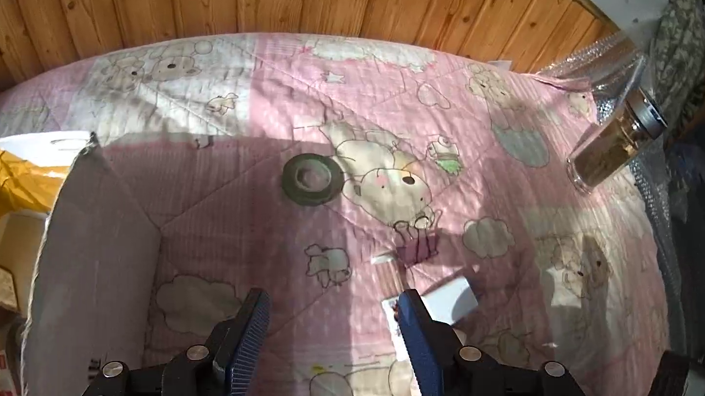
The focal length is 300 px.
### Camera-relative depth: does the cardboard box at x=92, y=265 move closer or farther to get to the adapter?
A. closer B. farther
B.

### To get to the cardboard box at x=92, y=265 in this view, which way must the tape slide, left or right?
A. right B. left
B.

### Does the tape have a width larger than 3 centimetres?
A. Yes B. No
A.

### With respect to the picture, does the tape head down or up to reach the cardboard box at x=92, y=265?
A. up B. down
B.

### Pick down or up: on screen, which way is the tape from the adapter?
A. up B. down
A.

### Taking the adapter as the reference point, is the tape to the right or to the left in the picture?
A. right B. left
B.

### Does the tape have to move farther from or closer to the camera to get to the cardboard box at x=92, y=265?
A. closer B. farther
A.

